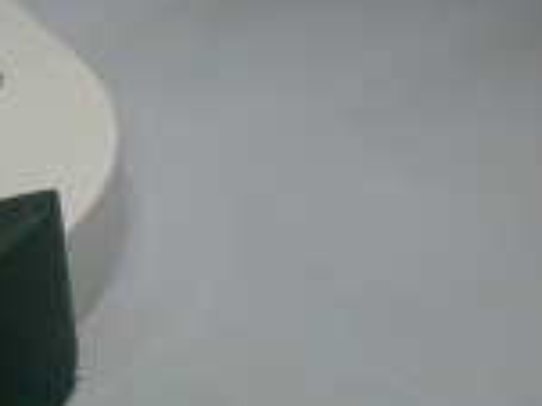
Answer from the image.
how far apart the point at (231, 109) and the point at (227, 386)
Answer in mm. Just the number.
95

Please identify which of the point at (317, 116) and the point at (41, 285) is nearest the camera.
point at (41, 285)

Given the point at (231, 109) and the point at (227, 386), return the one closer to the camera.
point at (227, 386)

Checking: how far is the point at (396, 343) from the point at (41, 285)? Answer in mm. Just the number.
119

Camera distance of the point at (396, 343)? Answer in mm. Just the number.
186

What's the distance from my viewpoint to the point at (533, 213)? Answer in mm. Just the number.
220

